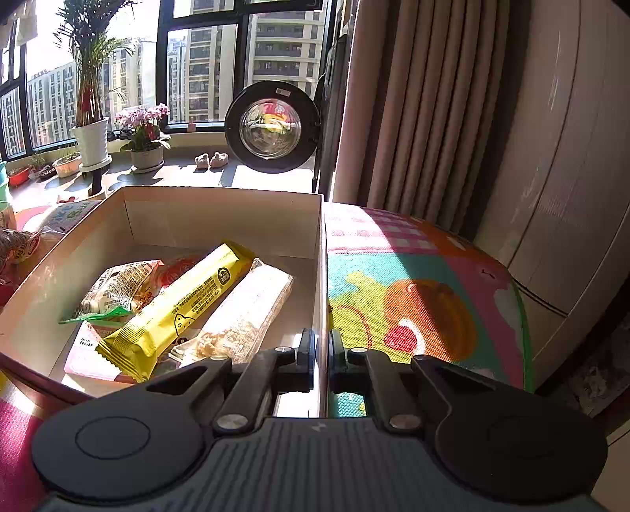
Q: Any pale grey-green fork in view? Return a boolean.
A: false
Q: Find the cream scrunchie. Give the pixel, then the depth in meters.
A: I can't answer that: there isn't a cream scrunchie in the photo.
Q: At what distance from the camera does the spot at pixel (x=102, y=110) appear? No need to be exact.
A: It's about 1.60 metres away.
Q: Let me know the depth of the spot at pixel (x=199, y=161). No need to be exact.
A: 1.82 metres, roughly.
Q: Please tell me the depth of the curtain as seen from the camera. No need to be exact.
A: 0.46 metres from the camera.
Q: Which has the lower depth value, the spot at pixel (x=505, y=450) or the yellow bar?
A: The spot at pixel (x=505, y=450), by the look of it.
Q: Where in the image can you see a green-edged packet?
A: (x=118, y=292)
